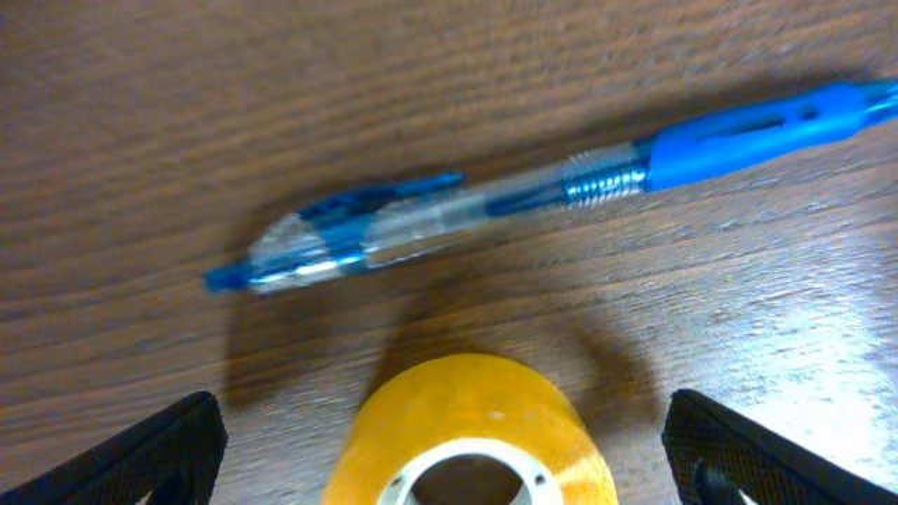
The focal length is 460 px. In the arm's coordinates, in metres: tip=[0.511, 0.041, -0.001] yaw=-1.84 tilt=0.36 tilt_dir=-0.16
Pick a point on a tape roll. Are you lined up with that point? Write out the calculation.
Tape roll: at (469, 406)
Going straight down, the gripper lands at: (445, 414)
Error right in the image ≈ 0.004 m
Error up in the image ≈ 0.006 m
Image right, in the arm's axes = (cos(yaw), sin(yaw)) = (cos(-1.84), sin(-1.84)) = (-0.266, -0.964)
Image up, in the arm's axes = (-sin(yaw), cos(yaw)) = (0.964, -0.266)
Move = error right × image right + error up × image up = 0.004 × (-0.266, -0.964) + 0.006 × (0.964, -0.266) = (0.005, -0.005) m
New position = tip + move = (0.511, 0.041) + (0.005, -0.005) = (0.516, 0.036) m
Length of the move = √(0.005² + (-0.005)²) = 0.007 m
Lined up (within 0.02 m)? 0.007 < 0.02, so yes
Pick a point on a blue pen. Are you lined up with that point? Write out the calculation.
Blue pen: at (382, 225)
Going straight down, the gripper lands at: (445, 414)
Error right in the image ≈ -0.013 m
Error up in the image ≈ 0.039 m
Image right, in the arm's axes = (cos(yaw), sin(yaw)) = (cos(-1.84), sin(-1.84)) = (-0.266, -0.964)
Image up, in the arm's axes = (-sin(yaw), cos(yaw)) = (0.964, -0.266)
Move = error right × image right + error up × image up = -0.013 × (-0.266, -0.964) + 0.039 × (0.964, -0.266) = (0.041, 0.002) m
New position = tip + move = (0.511, 0.041) + (0.041, 0.002) = (0.552, 0.043) m
Length of the move = √(0.041² + 0.002²) = 0.041 m
Lined up (within 0.02 m)? 0.041 ≥ 0.02, so no
